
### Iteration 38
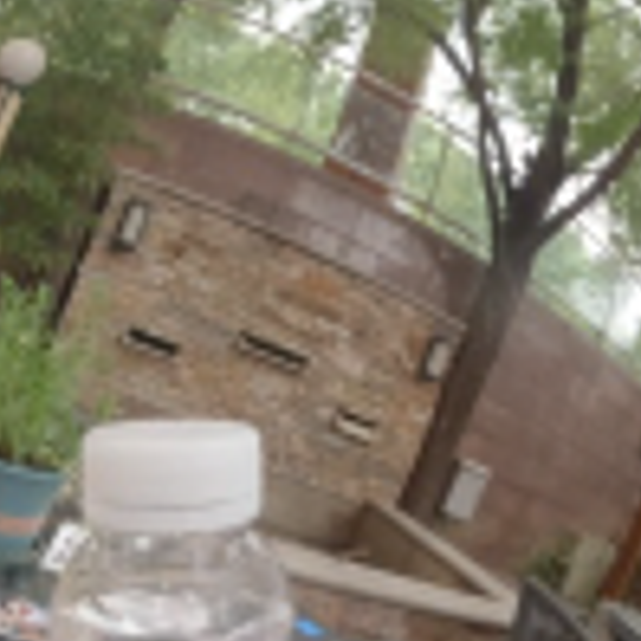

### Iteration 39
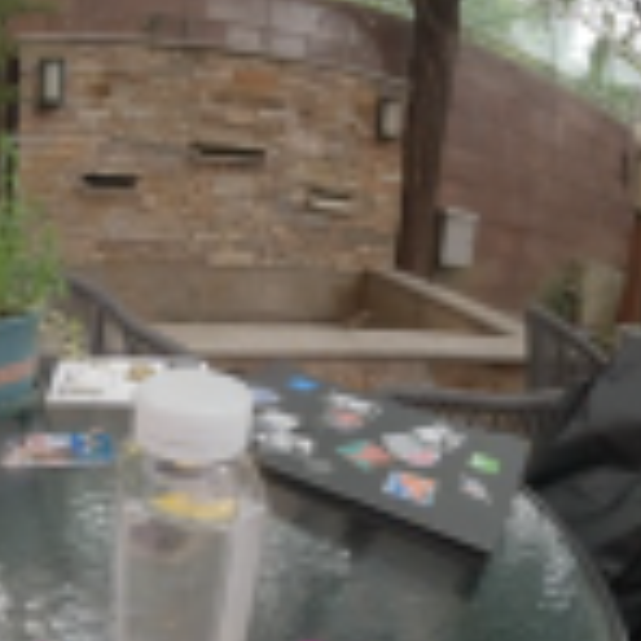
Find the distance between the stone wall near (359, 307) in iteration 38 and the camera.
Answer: It's roughly 3.66m from the lens.
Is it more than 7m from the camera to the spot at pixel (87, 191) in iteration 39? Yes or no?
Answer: No
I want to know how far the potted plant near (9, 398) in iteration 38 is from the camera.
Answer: The depth is 0.48m.
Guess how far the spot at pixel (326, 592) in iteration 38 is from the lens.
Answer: It's 1.79m away.
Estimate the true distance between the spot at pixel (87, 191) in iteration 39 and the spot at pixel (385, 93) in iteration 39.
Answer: My estimate is 2.08m.
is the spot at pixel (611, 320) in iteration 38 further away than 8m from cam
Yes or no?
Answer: No
